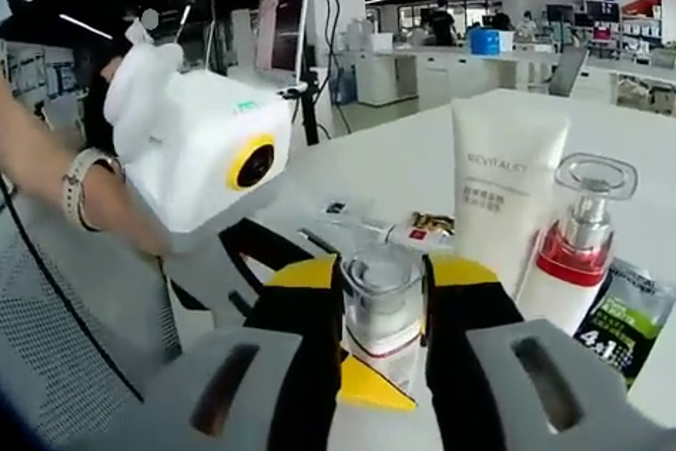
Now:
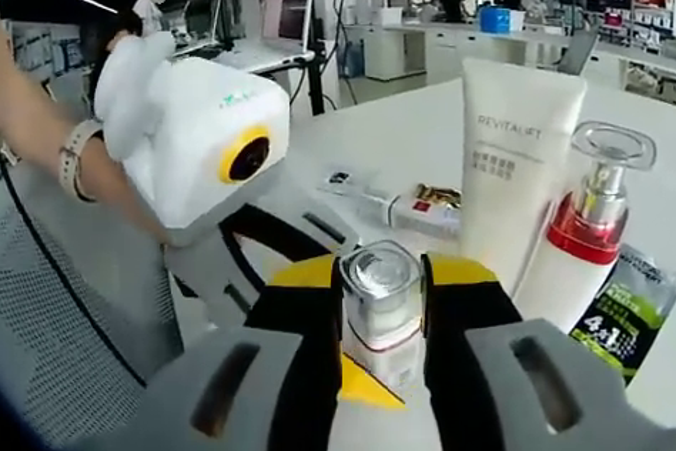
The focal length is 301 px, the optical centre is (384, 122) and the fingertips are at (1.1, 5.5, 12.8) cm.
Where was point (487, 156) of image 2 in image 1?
[477, 191]
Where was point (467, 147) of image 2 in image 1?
[457, 181]
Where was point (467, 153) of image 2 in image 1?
[458, 187]
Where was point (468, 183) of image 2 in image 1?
[460, 216]
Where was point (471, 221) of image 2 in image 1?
[464, 251]
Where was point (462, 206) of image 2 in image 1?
[456, 236]
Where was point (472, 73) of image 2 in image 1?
[461, 111]
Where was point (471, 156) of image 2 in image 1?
[462, 191]
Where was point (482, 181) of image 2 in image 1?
[474, 214]
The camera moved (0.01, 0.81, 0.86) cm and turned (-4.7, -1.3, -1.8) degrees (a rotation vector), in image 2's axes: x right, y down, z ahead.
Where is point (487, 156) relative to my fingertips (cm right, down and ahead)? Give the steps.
Same point in image 1: (477, 191)
Lens distortion: too large to triangulate
Depth ≈ 13.6 cm
Right of the camera ≈ 4.8 cm
Down from the camera ≈ 1.6 cm
From the fingertips = (right, down, depth) − fingertips = (4.8, 1.6, 13.6) − (1.1, 5.5, 12.8) = (3.7, -3.9, 0.8) cm
If I closed now, would that point be between the fingertips? no
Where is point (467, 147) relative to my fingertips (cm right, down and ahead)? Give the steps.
Same point in image 1: (457, 181)
Lens distortion: too large to triangulate
Depth ≈ 14.5 cm
Right of the camera = (x − centre x) × depth / focal length = (467 − 384) × 14.5 / 301 = 4.0 cm
Down from the camera = (y − centre y) × depth / focal length = (147 − 122) × 14.5 / 301 = 1.2 cm
From the fingertips = (right, down, depth) − fingertips = (4.0, 1.2, 14.5) − (1.1, 5.5, 12.8) = (2.9, -4.3, 1.7) cm
If I closed now, would that point be between the fingertips? no
